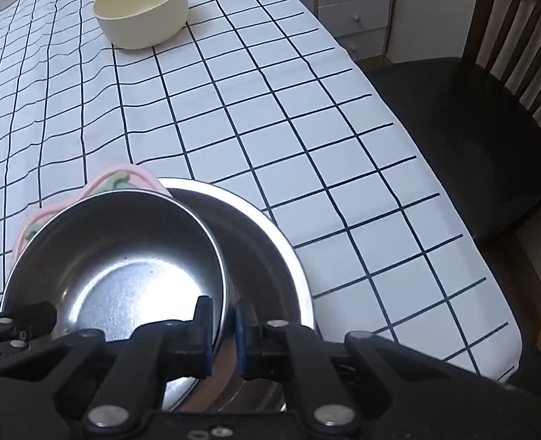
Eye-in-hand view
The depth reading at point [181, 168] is 31 cm.
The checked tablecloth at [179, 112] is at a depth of 34 cm.
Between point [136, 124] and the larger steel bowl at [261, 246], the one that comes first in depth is the larger steel bowl at [261, 246].
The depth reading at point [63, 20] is 45 cm.
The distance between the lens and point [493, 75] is 79 cm.
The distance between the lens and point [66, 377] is 6 cm.
